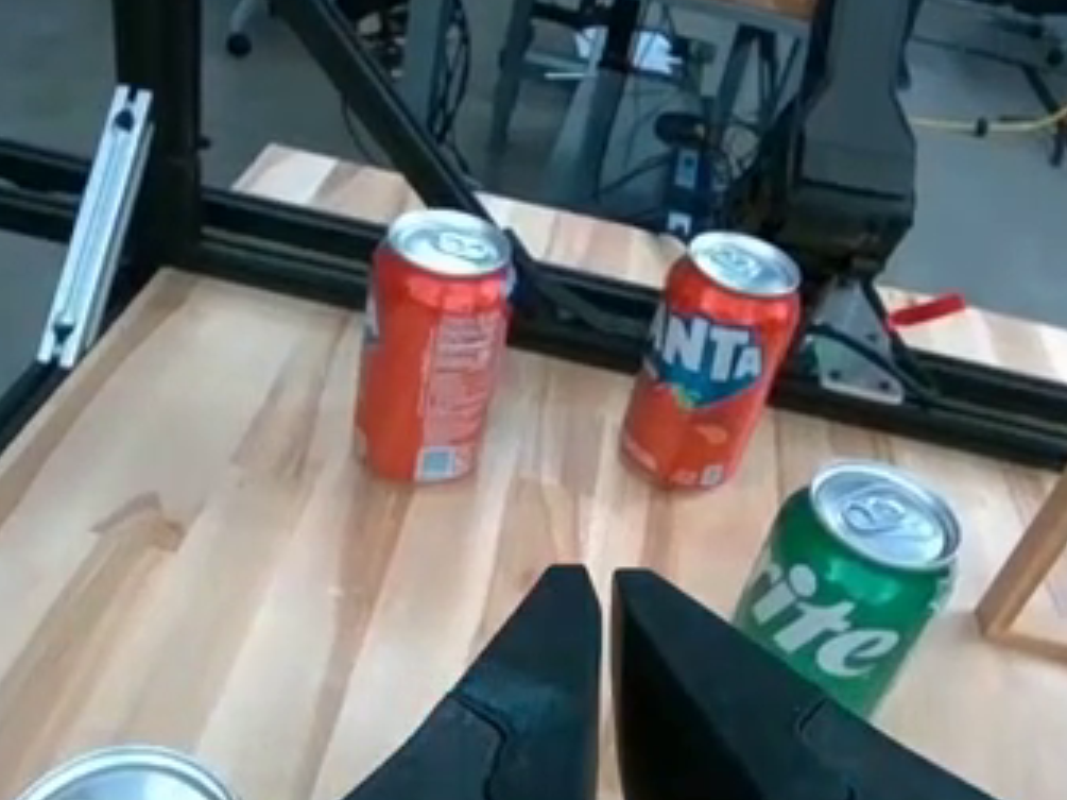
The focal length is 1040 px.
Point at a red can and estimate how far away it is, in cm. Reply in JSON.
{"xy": [727, 320], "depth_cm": 47.3}
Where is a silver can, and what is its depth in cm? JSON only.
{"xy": [132, 788], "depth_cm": 23.5}
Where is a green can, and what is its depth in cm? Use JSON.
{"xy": [855, 575], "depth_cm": 34.5}
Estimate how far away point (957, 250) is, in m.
2.82
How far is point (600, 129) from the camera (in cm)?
269.8
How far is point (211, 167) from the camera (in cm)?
256.5
